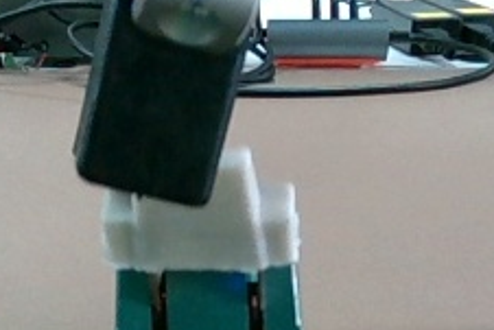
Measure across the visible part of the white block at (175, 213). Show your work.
Real size ≈ 4.3 cm
Edge pixels: (103, 213), (298, 213)
Size in pixels = 298 − 103 = 195 px
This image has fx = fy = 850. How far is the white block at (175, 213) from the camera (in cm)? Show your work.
Depth = focal length × real size / size in pixels = 850 × 4.3 / 195 = 18.7 cm
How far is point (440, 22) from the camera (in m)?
0.71
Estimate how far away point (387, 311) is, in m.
0.28
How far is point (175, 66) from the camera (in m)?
0.16
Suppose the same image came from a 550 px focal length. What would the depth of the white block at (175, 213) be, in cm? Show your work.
Depth = focal length × real size / size in pixels = 550 × 4.3 / 195 = 12.1 cm
